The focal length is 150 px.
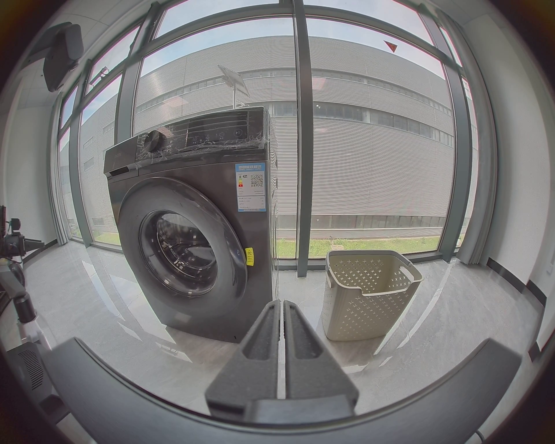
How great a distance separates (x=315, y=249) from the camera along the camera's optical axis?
3.513ft

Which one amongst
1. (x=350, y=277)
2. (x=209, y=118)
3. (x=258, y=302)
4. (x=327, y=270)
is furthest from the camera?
(x=350, y=277)

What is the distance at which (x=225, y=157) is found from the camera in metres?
0.302

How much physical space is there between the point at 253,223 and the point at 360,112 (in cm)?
97.4

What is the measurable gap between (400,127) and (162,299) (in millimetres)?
1665

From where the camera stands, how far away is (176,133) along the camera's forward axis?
0.289 meters

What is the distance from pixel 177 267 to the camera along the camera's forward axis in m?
0.505

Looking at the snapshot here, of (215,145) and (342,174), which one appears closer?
(215,145)

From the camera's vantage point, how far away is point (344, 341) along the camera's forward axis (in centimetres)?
52.6

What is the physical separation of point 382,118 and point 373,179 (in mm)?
425

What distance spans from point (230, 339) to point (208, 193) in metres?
0.602

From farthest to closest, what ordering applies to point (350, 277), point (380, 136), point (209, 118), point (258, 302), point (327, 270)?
1. point (380, 136)
2. point (350, 277)
3. point (327, 270)
4. point (258, 302)
5. point (209, 118)

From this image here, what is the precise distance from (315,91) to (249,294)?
3.522 ft

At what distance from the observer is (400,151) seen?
0.808 meters

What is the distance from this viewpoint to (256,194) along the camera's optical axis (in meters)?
0.330

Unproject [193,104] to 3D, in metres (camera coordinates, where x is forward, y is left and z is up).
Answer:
(0.815, 0.606, 0.829)

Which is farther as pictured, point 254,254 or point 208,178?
point 254,254

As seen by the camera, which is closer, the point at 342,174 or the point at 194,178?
the point at 194,178

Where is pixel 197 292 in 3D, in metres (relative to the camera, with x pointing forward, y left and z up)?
(0.450, 0.278, -0.247)

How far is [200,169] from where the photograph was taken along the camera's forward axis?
0.314 m

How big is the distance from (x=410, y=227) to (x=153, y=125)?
7.435ft

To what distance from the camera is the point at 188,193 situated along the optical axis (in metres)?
0.338

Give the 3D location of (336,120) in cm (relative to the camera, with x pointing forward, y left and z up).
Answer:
(77.4, -35.4, 60.7)
